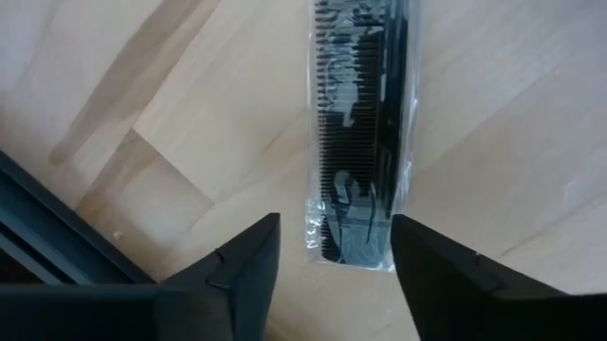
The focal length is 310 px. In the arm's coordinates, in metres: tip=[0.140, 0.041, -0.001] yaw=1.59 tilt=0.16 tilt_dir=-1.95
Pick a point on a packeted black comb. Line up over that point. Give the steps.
Packeted black comb: pixel (360, 133)
Spot straight below the gripper: (335, 222)
Error right in the picture ~ 0.008 m
Error up in the picture ~ 0.033 m
Picture right, in the arm's axes = (cos(yaw), sin(yaw)) = (cos(1.59), sin(1.59)) = (-0.019, 1.000)
Picture up, in the arm's axes = (-sin(yaw), cos(yaw)) = (-1.000, -0.019)
Move = error right * picture right + error up * picture up = 0.008 * (-0.019, 1.000) + 0.033 * (-1.000, -0.019) = (-0.033, 0.007) m
Target = tip + move = (0.140, 0.041) + (-0.033, 0.007) = (0.107, 0.048) m
Distance to move = sqrt((-0.033)**2 + 0.007**2) = 0.034 m
Lined up before the move (within 0.02 m)? 0.034 >= 0.02, so no
